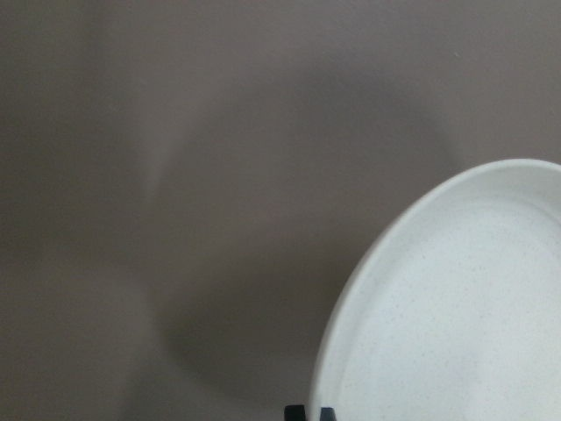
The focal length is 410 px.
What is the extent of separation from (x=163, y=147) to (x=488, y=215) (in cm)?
15.4

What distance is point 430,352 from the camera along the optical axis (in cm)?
17.9

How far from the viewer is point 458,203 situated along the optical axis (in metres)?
0.175

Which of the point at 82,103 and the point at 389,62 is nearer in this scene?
the point at 82,103

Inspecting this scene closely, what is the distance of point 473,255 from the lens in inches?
7.27

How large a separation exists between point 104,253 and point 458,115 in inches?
8.75

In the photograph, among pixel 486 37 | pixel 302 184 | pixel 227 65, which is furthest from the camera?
pixel 486 37

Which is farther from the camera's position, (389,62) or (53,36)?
(389,62)

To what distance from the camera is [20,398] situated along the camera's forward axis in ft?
0.613

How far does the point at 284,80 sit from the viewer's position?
0.700 feet

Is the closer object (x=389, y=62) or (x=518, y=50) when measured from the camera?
(x=389, y=62)

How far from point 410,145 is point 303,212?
0.081 meters

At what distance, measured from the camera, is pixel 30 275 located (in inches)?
7.15

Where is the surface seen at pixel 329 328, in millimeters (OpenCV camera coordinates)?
(19, 46, 162)

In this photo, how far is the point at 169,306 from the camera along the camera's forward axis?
20.7 centimetres

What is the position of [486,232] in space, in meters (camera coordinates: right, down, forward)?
(0.093, 0.009, 0.185)

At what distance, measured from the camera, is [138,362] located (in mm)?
205

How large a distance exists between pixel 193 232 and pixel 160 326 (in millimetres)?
50

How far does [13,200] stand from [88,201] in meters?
0.029

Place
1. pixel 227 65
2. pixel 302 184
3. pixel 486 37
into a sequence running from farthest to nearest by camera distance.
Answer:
pixel 486 37 > pixel 302 184 > pixel 227 65

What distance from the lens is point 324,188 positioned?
0.757 ft

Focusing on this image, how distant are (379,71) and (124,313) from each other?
0.621 ft

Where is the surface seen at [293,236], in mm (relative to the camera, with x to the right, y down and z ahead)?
(7, 13, 227)
